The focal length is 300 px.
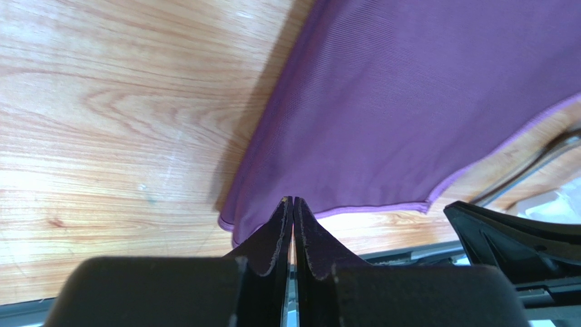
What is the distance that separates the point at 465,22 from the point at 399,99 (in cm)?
4.9

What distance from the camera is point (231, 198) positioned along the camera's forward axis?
0.186 m

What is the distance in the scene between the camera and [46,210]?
13.9 centimetres

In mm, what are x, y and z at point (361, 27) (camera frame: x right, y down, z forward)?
(29, -60, 126)

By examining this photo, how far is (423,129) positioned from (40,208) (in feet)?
0.743

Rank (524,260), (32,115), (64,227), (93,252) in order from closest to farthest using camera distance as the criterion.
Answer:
1. (32,115)
2. (64,227)
3. (93,252)
4. (524,260)

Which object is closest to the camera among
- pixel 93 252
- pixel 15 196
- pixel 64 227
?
pixel 15 196

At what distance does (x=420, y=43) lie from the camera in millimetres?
147

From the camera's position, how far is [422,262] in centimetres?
55.1

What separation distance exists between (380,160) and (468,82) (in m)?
0.075

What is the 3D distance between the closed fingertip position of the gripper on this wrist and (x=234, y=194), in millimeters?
50

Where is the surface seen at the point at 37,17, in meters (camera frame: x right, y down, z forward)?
(-0.075, -0.043, 0.085)

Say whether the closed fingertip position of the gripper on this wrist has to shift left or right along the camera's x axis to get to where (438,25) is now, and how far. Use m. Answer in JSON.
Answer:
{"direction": "right", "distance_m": 0.071}

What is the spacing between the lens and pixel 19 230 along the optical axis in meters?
0.143

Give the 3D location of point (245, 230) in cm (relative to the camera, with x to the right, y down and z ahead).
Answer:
(-3.5, 4.6, 21.1)

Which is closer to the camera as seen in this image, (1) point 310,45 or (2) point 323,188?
(1) point 310,45

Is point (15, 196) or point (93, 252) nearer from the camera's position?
point (15, 196)

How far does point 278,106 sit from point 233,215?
0.293 ft

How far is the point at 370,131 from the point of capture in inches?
7.35

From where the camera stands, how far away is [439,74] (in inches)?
6.69

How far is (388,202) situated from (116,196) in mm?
225

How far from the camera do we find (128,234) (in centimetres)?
17.6

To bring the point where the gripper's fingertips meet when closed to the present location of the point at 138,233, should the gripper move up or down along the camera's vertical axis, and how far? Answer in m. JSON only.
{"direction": "down", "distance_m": 0.022}

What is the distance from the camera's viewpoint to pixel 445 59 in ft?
0.534

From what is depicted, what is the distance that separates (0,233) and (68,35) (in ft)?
0.366

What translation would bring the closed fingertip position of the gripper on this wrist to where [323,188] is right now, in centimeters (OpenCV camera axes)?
(2.2, -0.3, 6.8)
